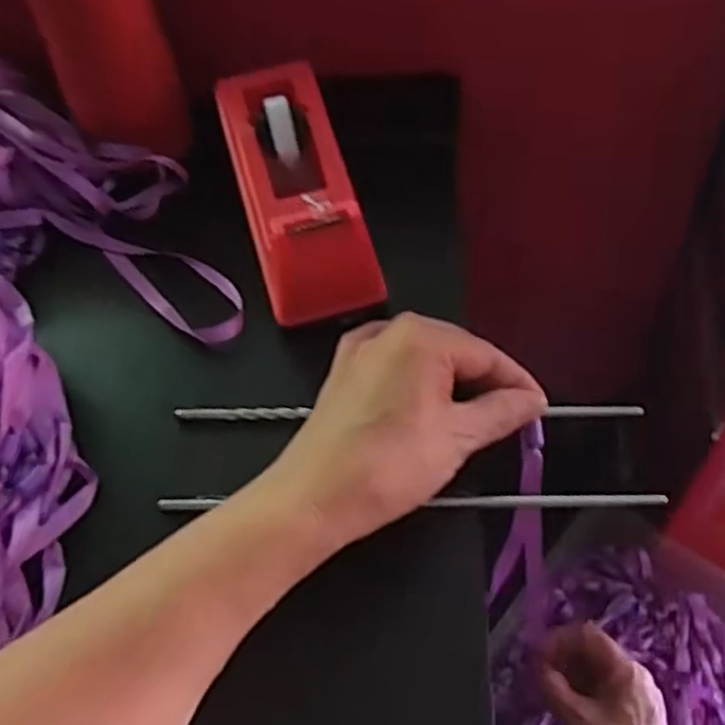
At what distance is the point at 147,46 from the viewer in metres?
0.465

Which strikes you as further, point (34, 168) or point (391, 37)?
point (391, 37)

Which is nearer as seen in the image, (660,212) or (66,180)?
(66,180)

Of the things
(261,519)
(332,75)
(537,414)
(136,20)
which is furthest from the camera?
(332,75)

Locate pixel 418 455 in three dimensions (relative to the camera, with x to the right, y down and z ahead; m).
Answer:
(0.022, 0.037, 0.302)

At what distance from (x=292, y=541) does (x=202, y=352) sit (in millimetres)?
184

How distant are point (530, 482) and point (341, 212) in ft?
0.517

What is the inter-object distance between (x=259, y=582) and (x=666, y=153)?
44.7cm

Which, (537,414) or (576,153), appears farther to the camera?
(576,153)

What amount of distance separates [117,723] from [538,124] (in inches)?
19.04

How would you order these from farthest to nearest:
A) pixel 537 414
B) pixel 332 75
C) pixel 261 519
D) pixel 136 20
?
pixel 332 75
pixel 136 20
pixel 537 414
pixel 261 519

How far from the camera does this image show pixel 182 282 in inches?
20.19

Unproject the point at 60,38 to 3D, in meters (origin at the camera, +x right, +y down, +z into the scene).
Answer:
(-0.181, -0.194, 0.454)

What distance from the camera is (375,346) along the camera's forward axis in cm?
32.2

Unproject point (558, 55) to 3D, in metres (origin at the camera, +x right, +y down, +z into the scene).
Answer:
(0.145, -0.227, 0.561)

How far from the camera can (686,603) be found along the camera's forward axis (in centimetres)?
66.8

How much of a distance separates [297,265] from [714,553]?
0.555m

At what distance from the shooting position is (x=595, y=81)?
56.0 cm

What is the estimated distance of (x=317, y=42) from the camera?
1.724ft

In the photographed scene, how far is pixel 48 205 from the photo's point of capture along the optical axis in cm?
46.9

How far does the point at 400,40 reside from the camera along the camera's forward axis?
54.9cm

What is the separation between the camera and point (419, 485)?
305 mm

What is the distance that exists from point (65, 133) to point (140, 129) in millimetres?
53
